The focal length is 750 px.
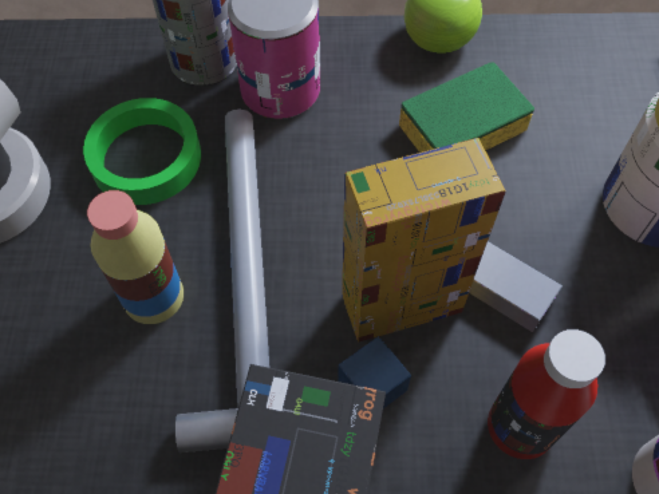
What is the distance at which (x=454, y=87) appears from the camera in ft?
2.169

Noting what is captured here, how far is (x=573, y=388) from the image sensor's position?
1.423ft

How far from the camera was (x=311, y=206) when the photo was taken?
2.101ft

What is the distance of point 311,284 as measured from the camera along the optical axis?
1.987 ft

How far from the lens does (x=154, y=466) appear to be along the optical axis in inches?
21.16

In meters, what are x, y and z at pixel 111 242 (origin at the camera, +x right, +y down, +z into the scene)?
(-0.144, -0.003, 0.494)

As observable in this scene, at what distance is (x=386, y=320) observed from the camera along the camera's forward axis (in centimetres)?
56.0

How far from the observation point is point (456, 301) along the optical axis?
0.569 meters

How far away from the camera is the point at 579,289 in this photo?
60.3cm

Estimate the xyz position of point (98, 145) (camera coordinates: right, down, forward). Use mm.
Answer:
(-201, -89, 649)

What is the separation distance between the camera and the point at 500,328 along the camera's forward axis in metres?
0.587
